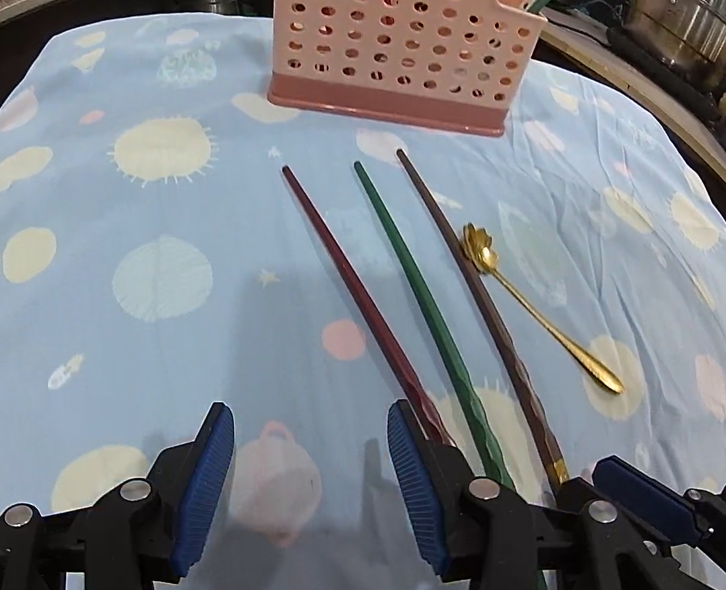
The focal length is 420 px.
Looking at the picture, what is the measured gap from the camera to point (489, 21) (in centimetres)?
22.2

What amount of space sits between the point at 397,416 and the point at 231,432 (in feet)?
0.166

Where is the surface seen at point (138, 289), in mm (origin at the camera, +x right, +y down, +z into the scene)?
(-101, -3, 167)

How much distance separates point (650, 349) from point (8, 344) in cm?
34.2

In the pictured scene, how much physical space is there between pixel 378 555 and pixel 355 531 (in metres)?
0.013

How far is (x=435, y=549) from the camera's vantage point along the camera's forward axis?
0.236 ft

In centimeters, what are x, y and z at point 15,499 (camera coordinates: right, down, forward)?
(-12.9, 7.9, 10.1)

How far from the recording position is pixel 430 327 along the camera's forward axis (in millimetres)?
186

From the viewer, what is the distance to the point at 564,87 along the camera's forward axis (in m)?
0.384

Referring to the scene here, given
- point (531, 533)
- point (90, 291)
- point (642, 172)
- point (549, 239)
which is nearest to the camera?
point (531, 533)

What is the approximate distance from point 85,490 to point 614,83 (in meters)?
0.747

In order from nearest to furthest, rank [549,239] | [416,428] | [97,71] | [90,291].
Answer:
[416,428]
[90,291]
[549,239]
[97,71]

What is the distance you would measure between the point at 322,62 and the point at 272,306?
0.179 metres

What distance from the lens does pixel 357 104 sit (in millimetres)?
276

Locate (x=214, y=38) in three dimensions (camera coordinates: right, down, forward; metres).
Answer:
(-0.124, -0.231, 0.301)

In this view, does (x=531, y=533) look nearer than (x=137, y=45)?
Yes

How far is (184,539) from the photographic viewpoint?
67 millimetres

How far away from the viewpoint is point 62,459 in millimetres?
117

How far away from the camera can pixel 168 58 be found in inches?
11.12

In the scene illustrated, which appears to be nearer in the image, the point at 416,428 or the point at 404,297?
the point at 416,428

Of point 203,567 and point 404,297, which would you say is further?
point 404,297

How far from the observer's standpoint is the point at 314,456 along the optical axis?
0.471ft
